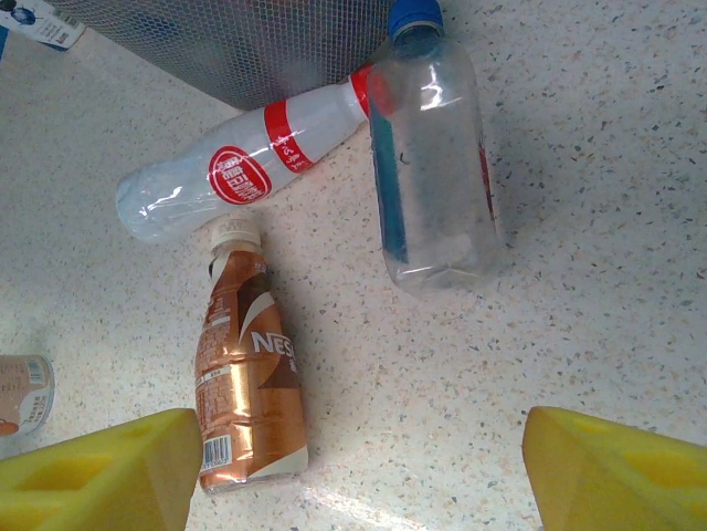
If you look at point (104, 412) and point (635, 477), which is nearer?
point (635, 477)

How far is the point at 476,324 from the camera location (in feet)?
0.743

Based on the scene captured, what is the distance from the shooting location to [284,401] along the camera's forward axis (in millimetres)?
233

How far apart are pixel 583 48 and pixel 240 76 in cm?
19.4

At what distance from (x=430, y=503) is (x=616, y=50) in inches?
9.82

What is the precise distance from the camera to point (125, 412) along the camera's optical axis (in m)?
0.350

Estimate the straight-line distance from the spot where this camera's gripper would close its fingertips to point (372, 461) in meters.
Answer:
0.165

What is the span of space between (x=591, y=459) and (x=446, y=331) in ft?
0.543

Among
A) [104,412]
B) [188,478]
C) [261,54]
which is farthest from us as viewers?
[104,412]

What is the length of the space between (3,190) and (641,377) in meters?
0.683

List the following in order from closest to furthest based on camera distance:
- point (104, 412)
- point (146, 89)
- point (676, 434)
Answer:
point (676, 434)
point (104, 412)
point (146, 89)

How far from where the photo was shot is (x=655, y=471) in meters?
0.071

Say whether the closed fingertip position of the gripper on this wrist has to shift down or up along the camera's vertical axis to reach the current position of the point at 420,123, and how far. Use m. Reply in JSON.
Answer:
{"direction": "up", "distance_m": 0.103}

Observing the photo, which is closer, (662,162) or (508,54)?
(662,162)

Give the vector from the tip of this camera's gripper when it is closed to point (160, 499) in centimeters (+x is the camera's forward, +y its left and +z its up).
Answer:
(-1.7, 3.6, -0.6)

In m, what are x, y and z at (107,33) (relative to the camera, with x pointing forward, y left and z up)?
(0.234, 0.135, 0.129)

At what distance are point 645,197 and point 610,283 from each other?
0.142 ft

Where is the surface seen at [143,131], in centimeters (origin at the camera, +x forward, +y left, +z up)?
(40.9, 20.2, 13.2)

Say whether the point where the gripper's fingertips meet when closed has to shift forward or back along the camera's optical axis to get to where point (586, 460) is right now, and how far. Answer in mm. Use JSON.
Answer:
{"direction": "back", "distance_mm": 23}

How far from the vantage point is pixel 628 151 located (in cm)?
20.6

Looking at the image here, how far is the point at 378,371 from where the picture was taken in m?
0.249

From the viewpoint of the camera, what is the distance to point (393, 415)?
0.239m

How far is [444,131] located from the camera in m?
0.200

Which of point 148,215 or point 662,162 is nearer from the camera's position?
point 662,162

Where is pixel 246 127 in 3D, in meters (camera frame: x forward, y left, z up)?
(0.269, 0.067, 0.088)

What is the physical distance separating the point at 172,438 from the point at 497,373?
17.4 centimetres

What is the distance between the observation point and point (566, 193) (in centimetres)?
21.6
